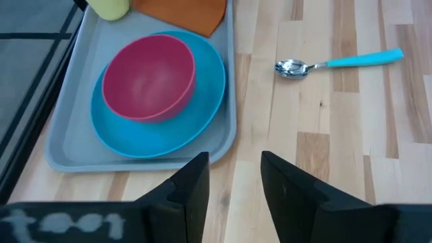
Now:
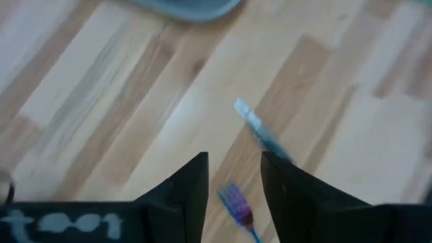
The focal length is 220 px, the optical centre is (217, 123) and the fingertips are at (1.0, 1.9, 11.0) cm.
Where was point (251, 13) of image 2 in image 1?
[247, 137]
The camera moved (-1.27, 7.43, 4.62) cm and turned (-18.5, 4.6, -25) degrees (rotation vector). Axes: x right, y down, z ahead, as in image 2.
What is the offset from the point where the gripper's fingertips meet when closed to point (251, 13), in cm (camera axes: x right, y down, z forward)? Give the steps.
Same point in image 1: (247, 137)
Lens distortion: small
Corrected for the turn = (247, 137) rotated by (18.5, -4.6, 25) degrees = (237, 75)
Shift in y = 75 − 13 = 62 px
Pixels from centre = 75 − 123 = -48 px
Depth = (focal length × move down − pixels from centre × move ahead) ÷ shift = (220 × 7.43 − (-48) × 4.62) ÷ 62 = (1634.6 − (-221.76)) ÷ 62 = 1856.36 ÷ 62 = 29.9 cm
Right of the camera ≈ 4.7 cm
Down from the camera ≈ -15.3 cm
From the fingertips = (right, down, depth) − fingertips = (4.7, -15.3, 29.9) − (1.0, 1.9, 11.0) = (3.7, -17.2, 18.9) cm
Between the fingers? no
